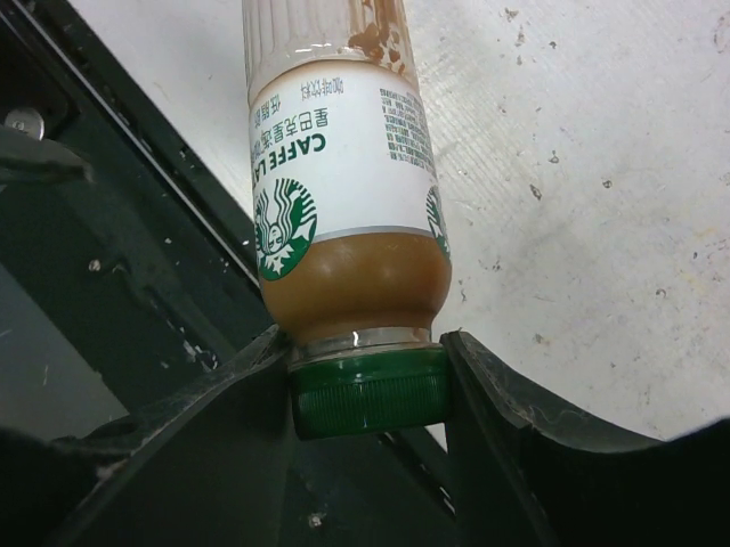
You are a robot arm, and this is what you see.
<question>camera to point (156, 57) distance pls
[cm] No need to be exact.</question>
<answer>34 cm</answer>
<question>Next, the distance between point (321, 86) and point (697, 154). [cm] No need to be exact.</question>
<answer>28 cm</answer>
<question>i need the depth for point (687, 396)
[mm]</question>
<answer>315 mm</answer>
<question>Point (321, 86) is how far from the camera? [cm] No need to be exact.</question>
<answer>12 cm</answer>
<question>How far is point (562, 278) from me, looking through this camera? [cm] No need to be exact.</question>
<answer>32 cm</answer>
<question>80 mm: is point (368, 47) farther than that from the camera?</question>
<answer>Yes</answer>
